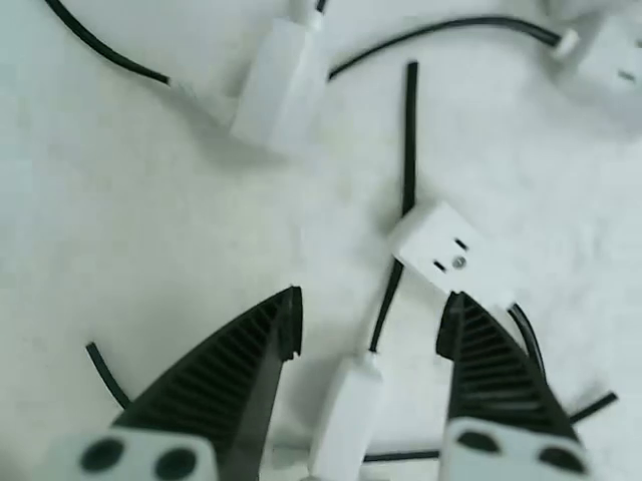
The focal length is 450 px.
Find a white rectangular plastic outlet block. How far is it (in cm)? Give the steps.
Position in the image: (435, 243)
Endpoints: (406, 216), (504, 307)
Size in pixels = sqrt((504 - 406)**2 + (307 - 216)**2) = 134 px
Physical size ~ 5.4 cm
Depth = focal length * physical size / size in pixels = 450 * 5.4 / 134 = 18.1 cm
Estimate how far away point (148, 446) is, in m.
0.072
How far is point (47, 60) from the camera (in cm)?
20.6
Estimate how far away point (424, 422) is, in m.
0.216
